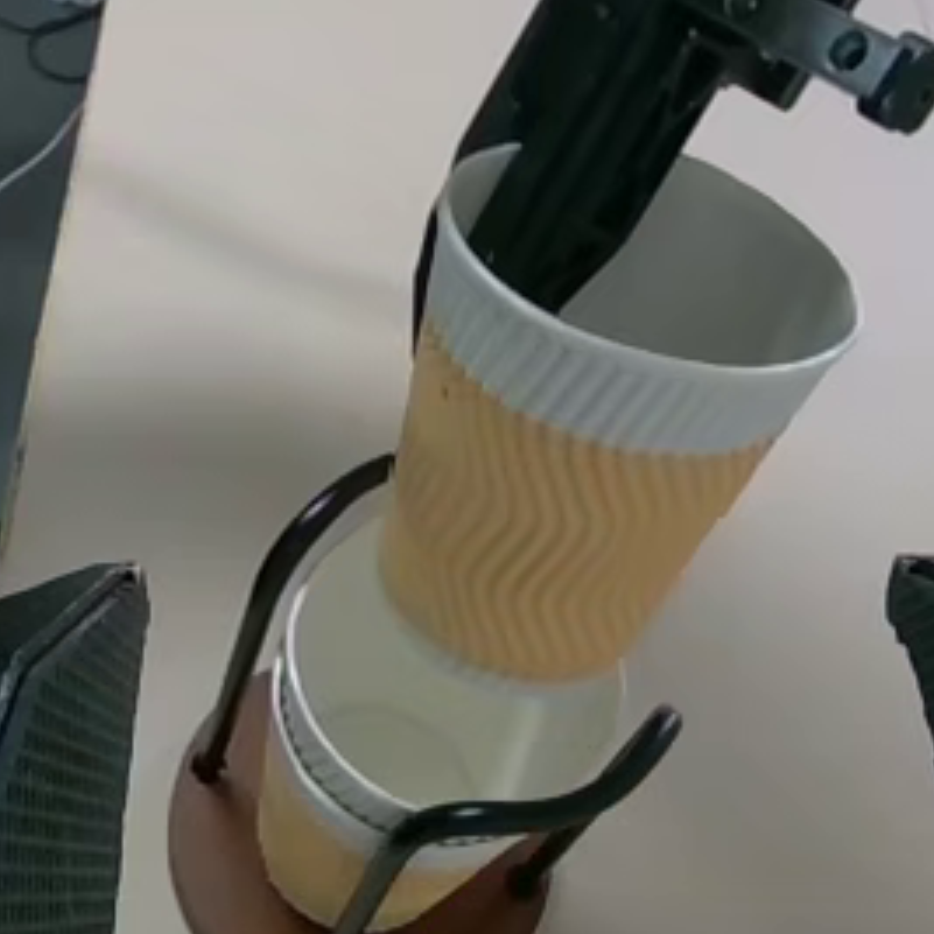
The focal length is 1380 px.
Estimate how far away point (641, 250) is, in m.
0.245
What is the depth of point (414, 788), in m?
0.282
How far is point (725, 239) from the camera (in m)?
0.240
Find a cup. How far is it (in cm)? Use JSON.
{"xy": [582, 442], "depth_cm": 21.2}
